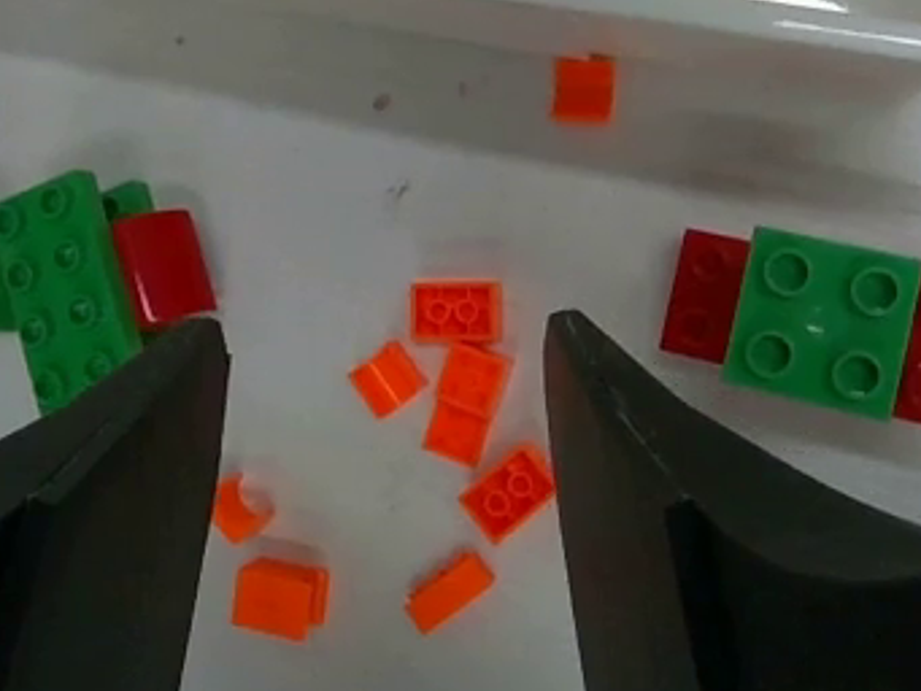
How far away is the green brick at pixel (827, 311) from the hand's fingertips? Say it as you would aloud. Ten centimetres.
